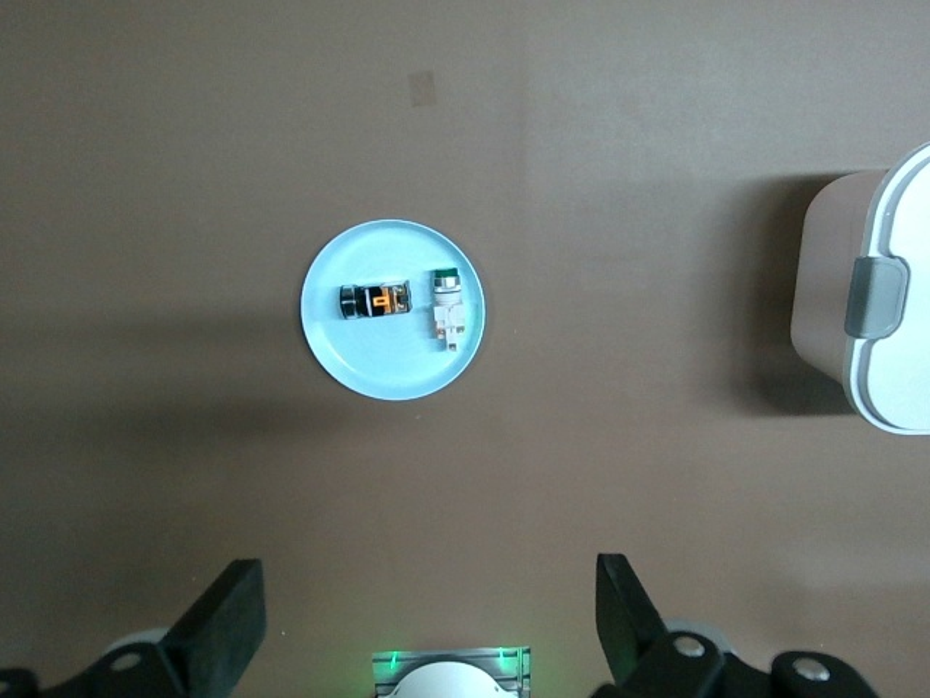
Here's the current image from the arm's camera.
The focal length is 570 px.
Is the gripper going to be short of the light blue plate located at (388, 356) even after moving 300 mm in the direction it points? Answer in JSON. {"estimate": true}
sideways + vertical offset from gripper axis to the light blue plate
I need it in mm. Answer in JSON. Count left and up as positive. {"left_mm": 76, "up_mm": 22}
